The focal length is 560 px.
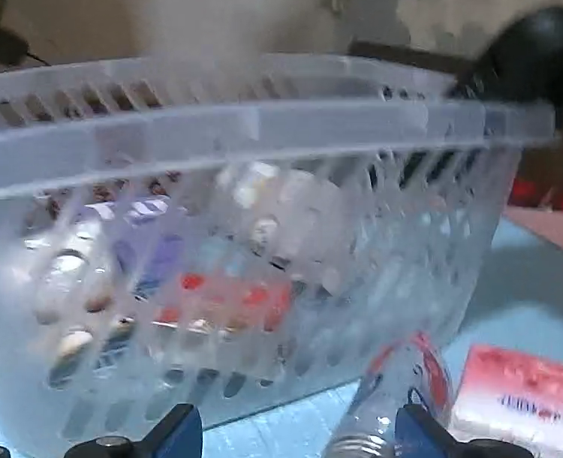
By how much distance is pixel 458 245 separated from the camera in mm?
237

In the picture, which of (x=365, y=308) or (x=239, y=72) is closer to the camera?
(x=365, y=308)

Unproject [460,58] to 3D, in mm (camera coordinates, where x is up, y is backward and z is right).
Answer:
(355, -1073, 360)

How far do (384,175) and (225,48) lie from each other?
3.100ft

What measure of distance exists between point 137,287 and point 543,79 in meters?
0.162

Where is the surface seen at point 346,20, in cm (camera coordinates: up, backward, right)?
(49.4, -125.9, 14.9)

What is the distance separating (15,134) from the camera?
0.126m

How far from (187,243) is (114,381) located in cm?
5.4

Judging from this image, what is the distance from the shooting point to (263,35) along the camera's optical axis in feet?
3.665

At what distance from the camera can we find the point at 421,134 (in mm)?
180

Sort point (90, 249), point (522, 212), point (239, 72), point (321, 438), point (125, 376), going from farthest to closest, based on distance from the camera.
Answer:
point (522, 212) > point (239, 72) > point (321, 438) > point (125, 376) > point (90, 249)

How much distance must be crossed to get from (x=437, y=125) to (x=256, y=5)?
0.996 m

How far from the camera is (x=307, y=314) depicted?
0.210 m

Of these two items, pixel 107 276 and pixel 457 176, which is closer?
pixel 107 276

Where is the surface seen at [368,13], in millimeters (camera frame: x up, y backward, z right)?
(508, -1239, 197)

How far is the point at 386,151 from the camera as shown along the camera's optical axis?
19.0cm

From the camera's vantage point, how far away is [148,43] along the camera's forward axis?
37.51 inches

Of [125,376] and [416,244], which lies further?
[416,244]

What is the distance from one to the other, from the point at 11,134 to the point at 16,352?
7.4 centimetres

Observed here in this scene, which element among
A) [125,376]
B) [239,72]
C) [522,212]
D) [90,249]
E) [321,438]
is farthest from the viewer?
[522,212]

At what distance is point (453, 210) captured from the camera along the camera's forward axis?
0.739ft

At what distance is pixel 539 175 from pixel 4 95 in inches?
35.15

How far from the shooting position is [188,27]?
0.995 metres
